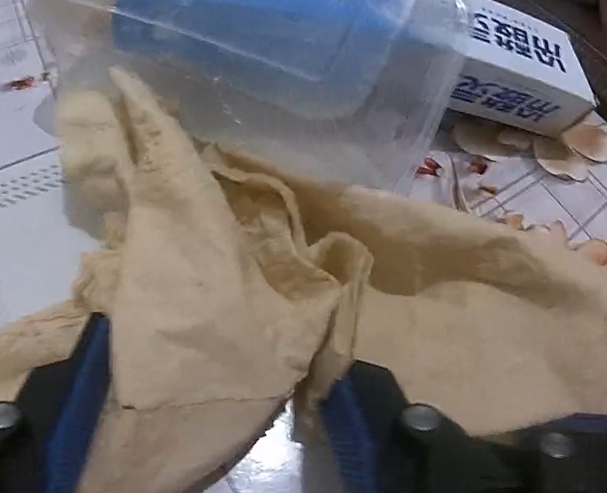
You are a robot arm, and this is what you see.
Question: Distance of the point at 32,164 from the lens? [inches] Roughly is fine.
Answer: Close to 6 inches.

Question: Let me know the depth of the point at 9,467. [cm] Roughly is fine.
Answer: 6 centimetres.

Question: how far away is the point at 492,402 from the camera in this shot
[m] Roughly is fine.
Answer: 0.12 metres or so.

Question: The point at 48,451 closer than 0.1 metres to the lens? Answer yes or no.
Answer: yes

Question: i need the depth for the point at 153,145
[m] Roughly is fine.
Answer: 0.13 metres.

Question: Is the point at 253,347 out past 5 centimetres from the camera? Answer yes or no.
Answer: yes

